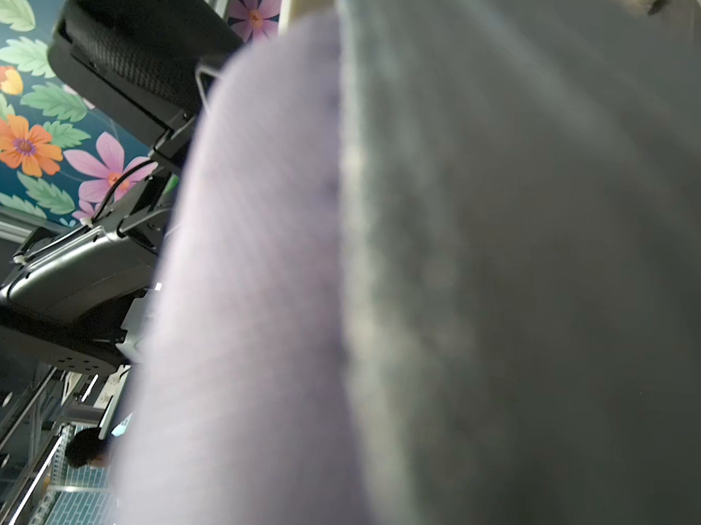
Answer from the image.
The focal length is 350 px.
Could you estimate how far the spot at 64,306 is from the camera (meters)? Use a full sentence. The estimated depth of the spot at 64,306 from the camera is 0.317 m.
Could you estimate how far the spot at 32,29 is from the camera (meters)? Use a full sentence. The estimated depth of the spot at 32,29 from the camera is 0.510 m.
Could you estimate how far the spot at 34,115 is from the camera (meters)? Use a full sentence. The estimated depth of the spot at 34,115 from the camera is 0.568 m.
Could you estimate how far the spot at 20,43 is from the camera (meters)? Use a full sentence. The estimated depth of the spot at 20,43 from the camera is 0.518 m.
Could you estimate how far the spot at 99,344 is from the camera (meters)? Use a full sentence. The estimated depth of the spot at 99,344 from the camera is 0.352 m.
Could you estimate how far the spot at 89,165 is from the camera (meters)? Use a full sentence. The estimated depth of the spot at 89,165 from the camera is 0.612 m.
